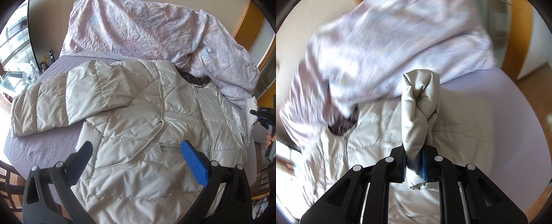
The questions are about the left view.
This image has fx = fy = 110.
direct distance the point at <139, 80>–the pale grey quilted puffer jacket at <146, 124>: 143mm
3D distance between the crumpled pink-white duvet at <146, 31> and the point at <108, 93>: 277mm
further back: the crumpled pink-white duvet at <146, 31> or the pale grey quilted puffer jacket at <146, 124>: the crumpled pink-white duvet
the point at <139, 80> distance from lens: 295mm
